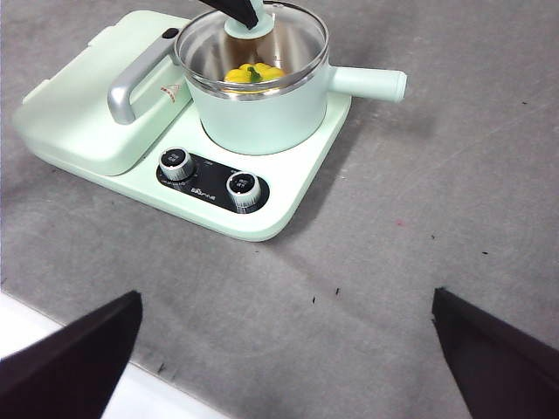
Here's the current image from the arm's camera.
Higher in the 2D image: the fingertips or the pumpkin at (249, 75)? The pumpkin at (249, 75) is higher in the 2D image.
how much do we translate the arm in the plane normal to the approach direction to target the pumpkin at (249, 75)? Move the gripper 4.2 centimeters to the left and 5.1 centimeters up.
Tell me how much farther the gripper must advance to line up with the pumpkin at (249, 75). About 36.1 centimeters, forward only.
